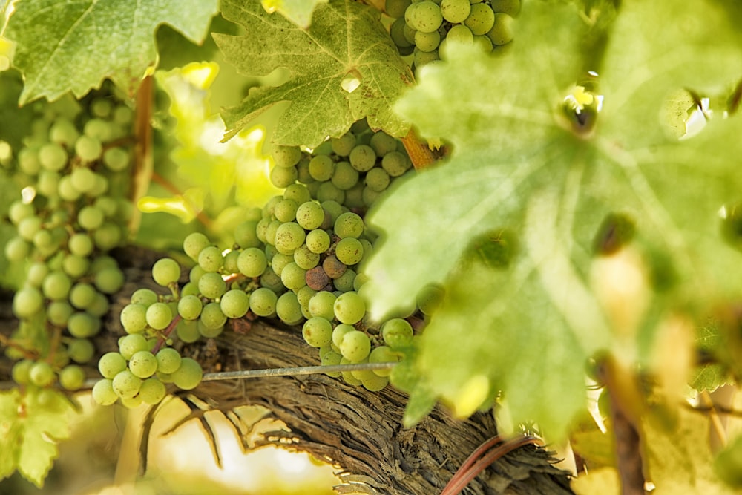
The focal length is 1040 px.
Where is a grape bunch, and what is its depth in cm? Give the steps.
Position in the image: (277, 275)
Endpoints: (93, 394), (408, 171)
Size in pixels = sqrt((408 - 93)^2 + (394 - 171)^2) = 386 px
Real size: about 16.1 cm
Distance from the camera = focal length * real size / size in pixels = 1040 * 16.1 / 386 = 43.4 cm
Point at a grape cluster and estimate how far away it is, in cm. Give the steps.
Position in the image: (67, 234)
Endpoints: (44, 386), (89, 96)
Size in pixels = sqrt((89 - 44)^2 + (386 - 96)^2) = 293 px
Real size: about 14.4 cm
Distance from the camera = focal length * real size / size in pixels = 1040 * 14.4 / 293 = 51.1 cm
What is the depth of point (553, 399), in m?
0.316
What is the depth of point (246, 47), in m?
0.412
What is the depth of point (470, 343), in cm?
32.1
